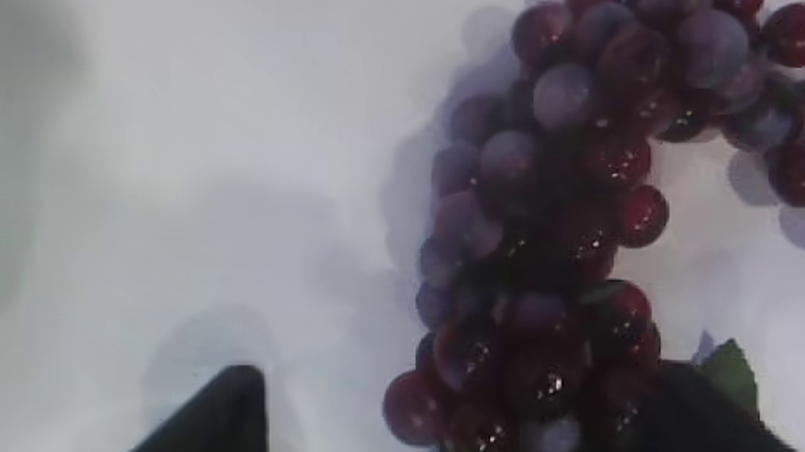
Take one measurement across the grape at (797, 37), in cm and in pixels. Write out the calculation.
Actual span ≈ 1.7 cm
Opposite edges: (797, 4), (797, 66)
Span in pixels = 66 − 4 = 62 px
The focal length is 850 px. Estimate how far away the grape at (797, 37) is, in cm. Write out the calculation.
Distance from the camera = focal length × actual span ÷ span in pixels = 850 × 1.7 ÷ 62 = 23.3 cm
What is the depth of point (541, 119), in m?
0.221
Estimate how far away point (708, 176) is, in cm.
26.7
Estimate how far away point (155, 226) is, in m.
0.265
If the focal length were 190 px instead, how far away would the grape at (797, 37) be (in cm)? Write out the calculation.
Distance from the camera = focal length × actual span ÷ span in pixels = 190 × 1.7 ÷ 62 = 5.2 cm
